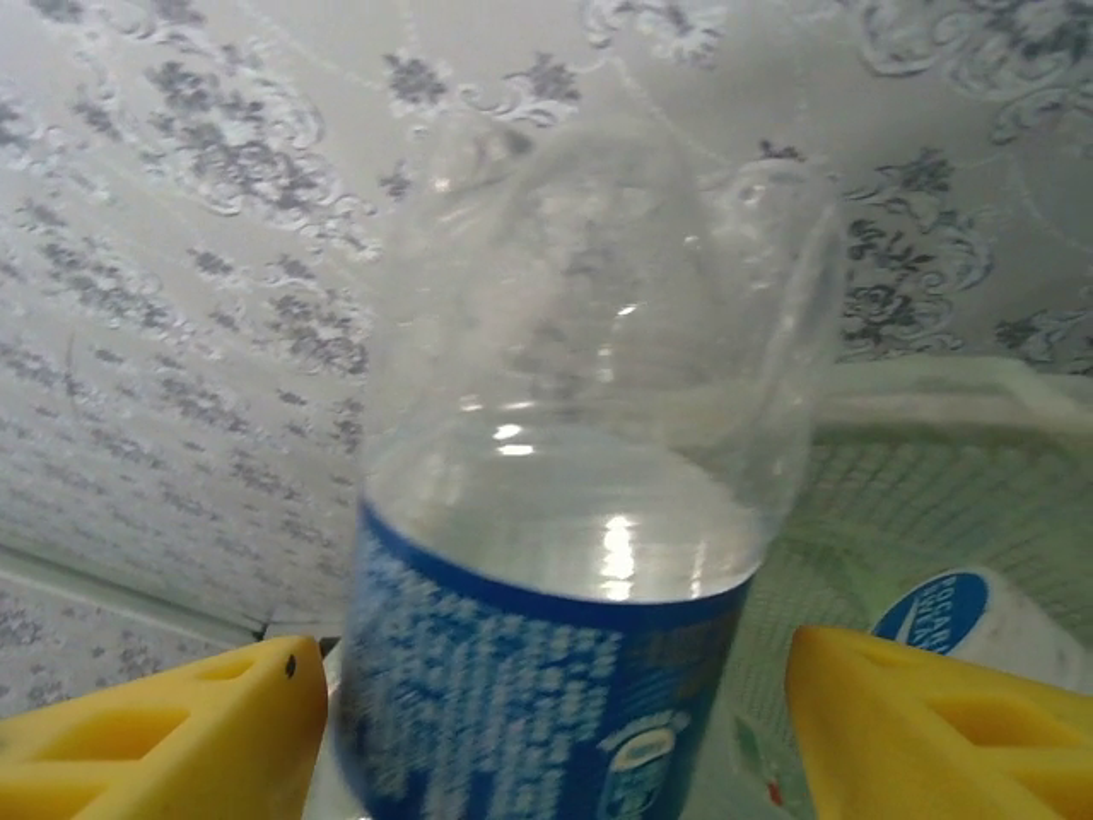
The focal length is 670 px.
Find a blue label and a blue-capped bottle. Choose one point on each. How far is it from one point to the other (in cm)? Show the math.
Blue label: at (499, 701), depth ~ 7.5 cm
Blue-capped bottle: at (559, 701), depth ~ 7.5 cm
Difference across the image ~ 0.7 cm
Depth difference = 7.5 - 7.5 = 0.0 cm
Straight-line distance = sqrt(difference across the image**2 + depth difference**2) = sqrt(0.7**2 + 0.0**2) = 0.7 cm
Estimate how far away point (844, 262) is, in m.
0.174
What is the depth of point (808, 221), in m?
0.166
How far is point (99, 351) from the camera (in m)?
0.300
